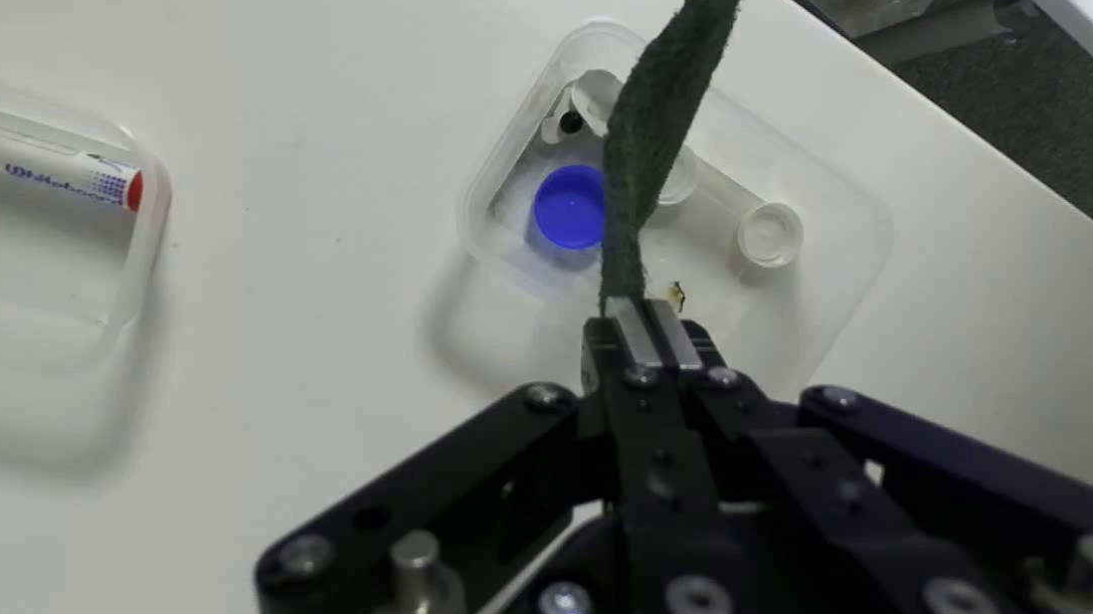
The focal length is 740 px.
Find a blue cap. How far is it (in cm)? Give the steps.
Position in the image: (571, 190)
Edge pixels: (569, 166), (569, 248)
Size in pixels = 248 - 166 = 82 px
Actual size ~ 3.8 cm
Distance = focal length * actual size / size in pixels = 740 * 3.8 / 82 = 34.3 cm
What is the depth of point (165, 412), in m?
0.344
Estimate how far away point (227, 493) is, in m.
0.352
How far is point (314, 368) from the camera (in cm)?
34.8
